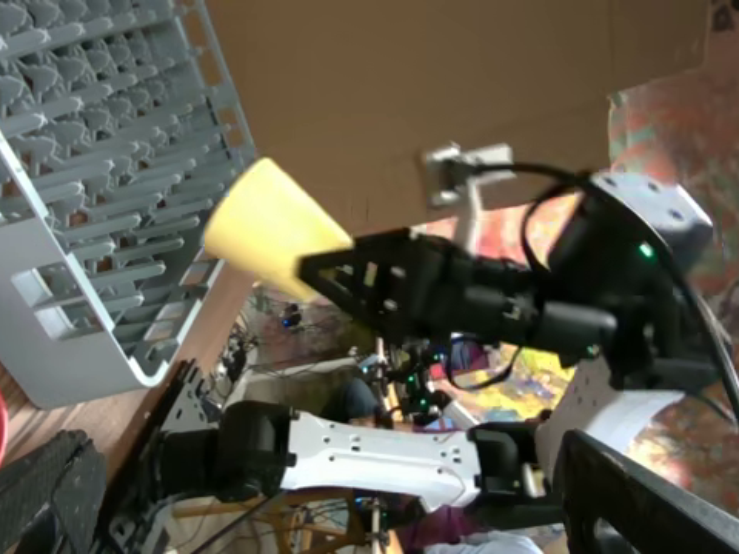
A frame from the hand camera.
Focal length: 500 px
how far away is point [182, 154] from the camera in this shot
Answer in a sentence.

The range from the camera to point [182, 154] is 63.0 cm.

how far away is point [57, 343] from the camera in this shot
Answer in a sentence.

The range from the camera to point [57, 343] is 35.3 cm.

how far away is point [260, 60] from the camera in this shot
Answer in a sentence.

The range from the camera to point [260, 60] is 81.3 cm.

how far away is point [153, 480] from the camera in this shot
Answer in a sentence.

The range from the camera to point [153, 480] is 47.8 cm.

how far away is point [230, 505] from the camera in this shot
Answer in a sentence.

The range from the camera to point [230, 505] is 49.1 cm.

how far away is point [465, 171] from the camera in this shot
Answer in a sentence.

The range from the camera to point [465, 171] is 31.3 cm.

